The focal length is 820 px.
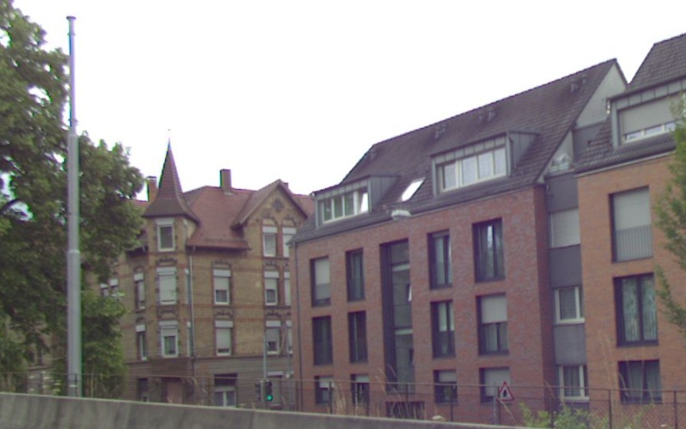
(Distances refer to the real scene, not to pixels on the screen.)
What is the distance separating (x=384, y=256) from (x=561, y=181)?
32.4ft

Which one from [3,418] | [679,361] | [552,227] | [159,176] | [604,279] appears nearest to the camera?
[3,418]

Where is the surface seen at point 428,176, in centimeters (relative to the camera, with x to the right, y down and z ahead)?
(382, -165, 3639)

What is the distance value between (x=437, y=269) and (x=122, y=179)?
12.5 m

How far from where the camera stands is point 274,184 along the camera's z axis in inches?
2236

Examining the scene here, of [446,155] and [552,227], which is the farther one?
[446,155]

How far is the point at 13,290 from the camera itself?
27.6m

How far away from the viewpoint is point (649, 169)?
25408 millimetres

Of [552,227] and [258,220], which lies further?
[258,220]

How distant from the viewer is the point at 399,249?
37.3 meters

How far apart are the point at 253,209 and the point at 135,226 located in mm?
27753

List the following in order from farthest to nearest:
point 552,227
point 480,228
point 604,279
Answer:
point 480,228, point 552,227, point 604,279

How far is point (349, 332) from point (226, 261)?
731 inches

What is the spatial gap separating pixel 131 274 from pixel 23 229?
2919 cm

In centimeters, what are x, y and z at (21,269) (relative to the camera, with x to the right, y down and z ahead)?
(-912, 165, 2560)

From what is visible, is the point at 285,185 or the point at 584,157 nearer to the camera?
the point at 584,157

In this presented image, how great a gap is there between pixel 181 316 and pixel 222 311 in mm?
2875

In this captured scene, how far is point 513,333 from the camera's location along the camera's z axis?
29.5 metres

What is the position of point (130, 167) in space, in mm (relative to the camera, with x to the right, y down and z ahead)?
(-6661, -1377, 28187)

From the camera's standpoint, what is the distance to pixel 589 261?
27020mm

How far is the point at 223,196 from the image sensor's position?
58.7 metres

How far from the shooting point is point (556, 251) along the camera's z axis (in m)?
29.2

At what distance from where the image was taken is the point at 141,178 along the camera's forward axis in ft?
94.0
